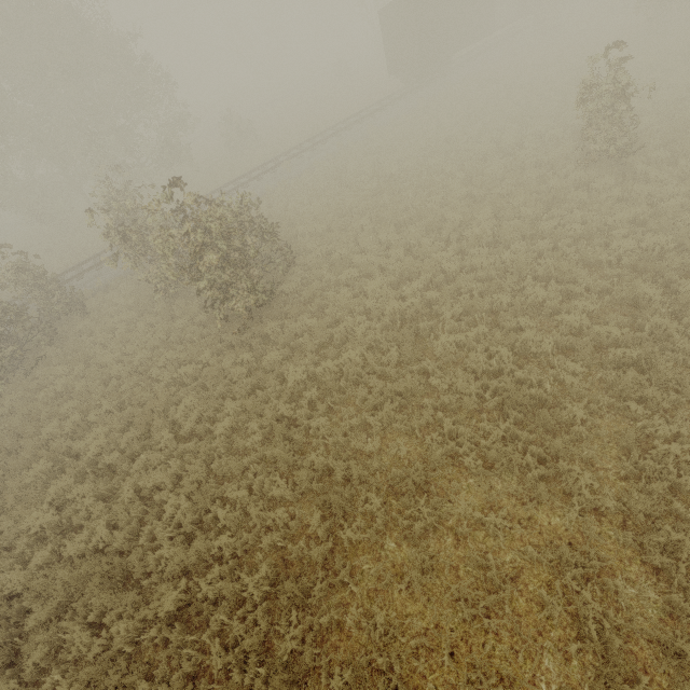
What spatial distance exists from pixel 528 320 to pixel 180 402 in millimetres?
9903

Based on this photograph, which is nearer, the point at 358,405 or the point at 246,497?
the point at 246,497

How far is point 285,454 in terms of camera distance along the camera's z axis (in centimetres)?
764

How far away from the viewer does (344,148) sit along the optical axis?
21.7 metres

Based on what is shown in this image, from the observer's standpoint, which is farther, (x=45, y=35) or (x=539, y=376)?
(x=45, y=35)

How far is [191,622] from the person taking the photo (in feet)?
20.8

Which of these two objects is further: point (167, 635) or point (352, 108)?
point (352, 108)

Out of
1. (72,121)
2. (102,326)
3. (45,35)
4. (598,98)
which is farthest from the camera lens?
(72,121)

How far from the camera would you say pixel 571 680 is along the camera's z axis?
181 inches

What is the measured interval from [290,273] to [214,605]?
33.3 feet

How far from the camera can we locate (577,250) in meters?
9.57

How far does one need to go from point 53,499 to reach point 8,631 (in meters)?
2.88

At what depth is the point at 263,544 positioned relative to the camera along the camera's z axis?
21.5 ft

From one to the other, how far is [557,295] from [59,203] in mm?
32258

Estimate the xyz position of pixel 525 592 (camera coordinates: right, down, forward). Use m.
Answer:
(2.79, 3.82, 5.32)

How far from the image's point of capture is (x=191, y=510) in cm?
757

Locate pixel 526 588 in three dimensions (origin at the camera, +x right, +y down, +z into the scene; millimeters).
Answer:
(2820, 3774, 5355)

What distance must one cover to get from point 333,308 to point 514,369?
216 inches

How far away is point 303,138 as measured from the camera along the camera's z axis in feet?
86.7

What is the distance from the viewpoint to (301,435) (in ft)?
27.0

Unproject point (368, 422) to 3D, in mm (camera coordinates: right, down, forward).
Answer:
(521, 1734, 7762)

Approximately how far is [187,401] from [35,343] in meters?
9.56

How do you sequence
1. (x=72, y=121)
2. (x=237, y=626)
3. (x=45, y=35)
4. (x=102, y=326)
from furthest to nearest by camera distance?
(x=72, y=121) > (x=45, y=35) > (x=102, y=326) > (x=237, y=626)
